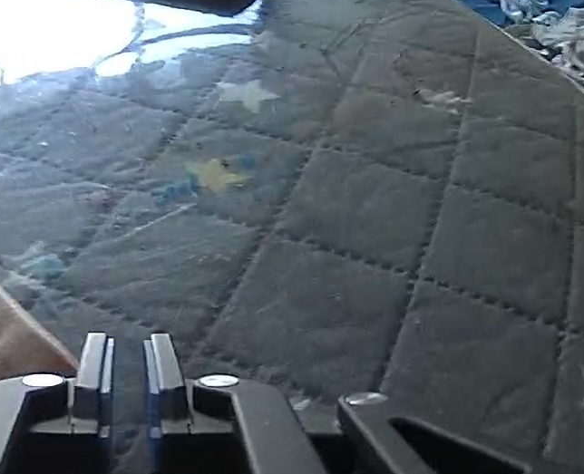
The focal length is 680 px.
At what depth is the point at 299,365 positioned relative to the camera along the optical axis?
0.608 ft

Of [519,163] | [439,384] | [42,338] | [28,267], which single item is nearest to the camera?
[42,338]

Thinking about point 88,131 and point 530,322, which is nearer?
point 530,322

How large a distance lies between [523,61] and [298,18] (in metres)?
0.119

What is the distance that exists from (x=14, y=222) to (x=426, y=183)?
14.9 centimetres

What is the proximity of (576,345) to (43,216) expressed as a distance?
0.182m

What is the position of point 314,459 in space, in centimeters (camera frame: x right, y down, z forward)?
(0.3, 2.6, 7.7)

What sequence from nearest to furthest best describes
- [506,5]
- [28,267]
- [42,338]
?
[42,338] < [28,267] < [506,5]

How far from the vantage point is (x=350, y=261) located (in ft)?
0.707

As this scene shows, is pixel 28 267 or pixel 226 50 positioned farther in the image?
pixel 226 50

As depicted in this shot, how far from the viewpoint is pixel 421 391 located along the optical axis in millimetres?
181

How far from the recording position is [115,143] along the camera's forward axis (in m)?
0.255

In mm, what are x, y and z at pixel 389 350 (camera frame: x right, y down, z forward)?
(29, 32, 191)

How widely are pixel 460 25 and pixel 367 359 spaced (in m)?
0.225

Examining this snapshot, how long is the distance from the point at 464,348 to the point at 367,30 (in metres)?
0.197

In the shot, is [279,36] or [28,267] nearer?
[28,267]

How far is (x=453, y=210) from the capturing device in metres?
0.236

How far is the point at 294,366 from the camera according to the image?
185 millimetres

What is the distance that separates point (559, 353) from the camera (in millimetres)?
192

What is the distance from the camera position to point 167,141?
258 millimetres

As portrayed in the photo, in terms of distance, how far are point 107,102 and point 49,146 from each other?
0.038 metres

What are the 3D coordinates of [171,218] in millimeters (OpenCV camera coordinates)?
(-40, -6, 225)

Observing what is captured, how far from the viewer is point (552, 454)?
0.548ft
